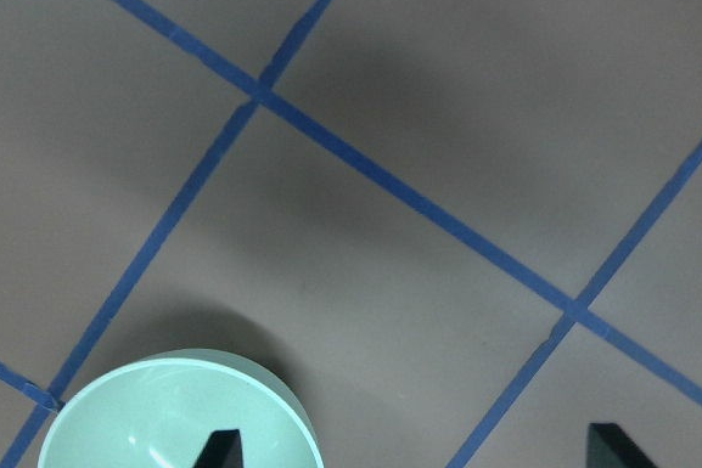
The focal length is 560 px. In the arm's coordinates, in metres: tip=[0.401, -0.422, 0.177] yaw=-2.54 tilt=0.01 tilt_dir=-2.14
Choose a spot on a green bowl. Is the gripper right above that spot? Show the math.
Green bowl: pixel (122, 447)
Spot straight below the gripper: (386, 298)
Offset right in the picture ≈ -0.158 m
Offset up in the picture ≈ -0.082 m
Picture right, in the arm's axes = (cos(yaw), sin(yaw)) = (cos(-2.54), sin(-2.54)) = (-0.824, -0.566)
Picture up, in the arm's axes = (-sin(yaw), cos(yaw)) = (0.566, -0.824)
Move = offset right * picture right + offset up * picture up = -0.158 * (-0.824, -0.566) + (-0.082) * (0.566, -0.824) = (0.084, 0.157) m
Target = tip + move = (0.401, -0.422) + (0.084, 0.157) = (0.485, -0.265) m
Distance to move = sqrt(0.084^2 + 0.157^2) = 0.178 m
Lined up (within 0.02 m)? 0.178 >= 0.02, so no
